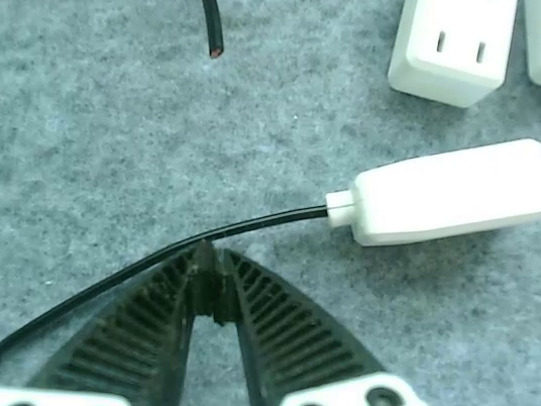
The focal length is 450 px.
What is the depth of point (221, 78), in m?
0.153
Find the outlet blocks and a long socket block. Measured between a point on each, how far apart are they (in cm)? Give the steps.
Outlet blocks: pixel (454, 19), depth ≈ 13.4 cm
Long socket block: pixel (454, 190), depth ≈ 12.0 cm
Difference across the image ≈ 5.0 cm
Depth difference = 13.4 − 12.0 = 1.4 cm
Total distance = √(difference across the image² + depth difference²) = √(5.0² + 1.4²) = 5.2 cm
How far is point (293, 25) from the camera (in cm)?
15.6
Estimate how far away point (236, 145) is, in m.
0.148
